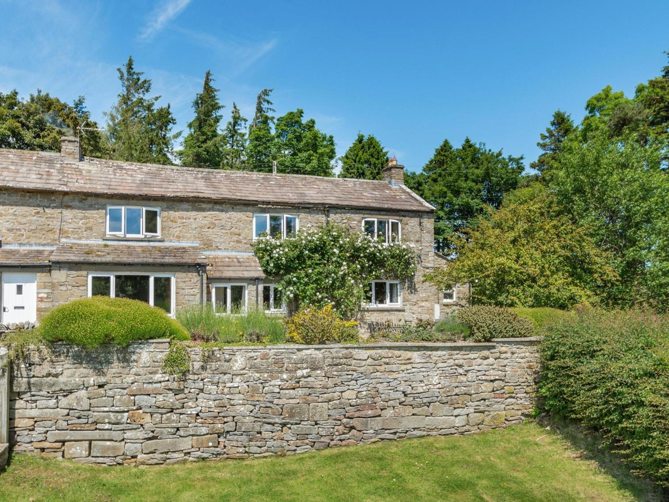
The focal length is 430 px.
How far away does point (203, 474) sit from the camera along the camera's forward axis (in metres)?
8.90

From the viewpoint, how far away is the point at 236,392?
9672 millimetres

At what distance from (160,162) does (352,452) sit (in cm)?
3181

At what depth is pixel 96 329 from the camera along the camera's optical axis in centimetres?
891

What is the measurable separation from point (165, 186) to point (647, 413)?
55.0 ft

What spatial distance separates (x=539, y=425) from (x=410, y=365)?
378 cm

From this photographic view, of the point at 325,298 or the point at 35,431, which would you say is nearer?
the point at 35,431

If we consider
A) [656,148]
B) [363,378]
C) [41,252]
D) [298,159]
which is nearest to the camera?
[363,378]

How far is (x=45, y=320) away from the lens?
909cm

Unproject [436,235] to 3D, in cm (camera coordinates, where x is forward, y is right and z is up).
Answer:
(3559, 835, 128)

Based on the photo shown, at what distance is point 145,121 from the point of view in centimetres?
3656

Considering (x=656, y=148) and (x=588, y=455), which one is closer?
(x=588, y=455)

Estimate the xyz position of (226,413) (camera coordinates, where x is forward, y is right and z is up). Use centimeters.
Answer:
(961, -239, -360)

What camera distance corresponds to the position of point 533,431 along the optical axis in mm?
10875

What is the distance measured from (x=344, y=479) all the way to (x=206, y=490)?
8.80 ft

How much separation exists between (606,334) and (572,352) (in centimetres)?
87

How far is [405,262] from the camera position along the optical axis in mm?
19375

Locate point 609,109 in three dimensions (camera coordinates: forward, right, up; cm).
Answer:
(2830, 1796, 924)

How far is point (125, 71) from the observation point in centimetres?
3744

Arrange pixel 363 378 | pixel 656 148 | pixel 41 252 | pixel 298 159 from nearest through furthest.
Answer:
pixel 363 378
pixel 41 252
pixel 656 148
pixel 298 159

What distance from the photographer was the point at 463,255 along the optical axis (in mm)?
17891

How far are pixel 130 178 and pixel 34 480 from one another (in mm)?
12180

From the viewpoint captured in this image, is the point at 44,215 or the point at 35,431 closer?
the point at 35,431
